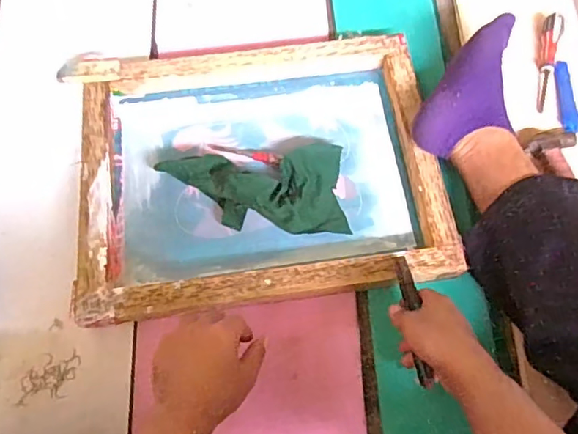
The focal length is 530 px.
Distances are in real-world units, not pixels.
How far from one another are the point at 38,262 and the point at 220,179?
10.06 inches

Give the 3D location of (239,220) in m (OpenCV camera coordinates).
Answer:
(-0.065, 0.004, 0.708)

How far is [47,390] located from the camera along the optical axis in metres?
0.630

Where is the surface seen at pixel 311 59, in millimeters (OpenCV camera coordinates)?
(33, -231, 782)

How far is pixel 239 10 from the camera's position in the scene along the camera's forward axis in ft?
2.810

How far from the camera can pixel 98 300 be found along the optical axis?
24.77 inches

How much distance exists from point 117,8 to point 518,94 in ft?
2.067

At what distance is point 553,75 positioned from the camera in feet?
2.585

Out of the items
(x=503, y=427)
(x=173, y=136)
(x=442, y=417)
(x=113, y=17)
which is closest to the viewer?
(x=503, y=427)

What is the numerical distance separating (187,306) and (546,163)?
50.5 cm

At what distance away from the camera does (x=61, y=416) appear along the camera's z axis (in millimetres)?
616

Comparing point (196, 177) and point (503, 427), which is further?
point (196, 177)

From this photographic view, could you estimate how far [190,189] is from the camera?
0.725 m

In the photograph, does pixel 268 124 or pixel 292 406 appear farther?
pixel 268 124

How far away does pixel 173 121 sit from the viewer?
2.503 feet

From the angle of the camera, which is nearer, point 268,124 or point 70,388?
point 70,388

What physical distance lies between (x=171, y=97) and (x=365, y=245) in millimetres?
350

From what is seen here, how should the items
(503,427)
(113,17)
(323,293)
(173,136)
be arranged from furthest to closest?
(113,17), (173,136), (323,293), (503,427)

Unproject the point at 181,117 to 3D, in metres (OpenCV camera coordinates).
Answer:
(-0.154, -0.142, 0.766)

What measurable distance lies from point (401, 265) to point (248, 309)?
0.189 metres

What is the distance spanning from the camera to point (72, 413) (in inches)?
24.34

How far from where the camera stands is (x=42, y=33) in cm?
81.3

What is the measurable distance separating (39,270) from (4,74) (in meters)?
0.311
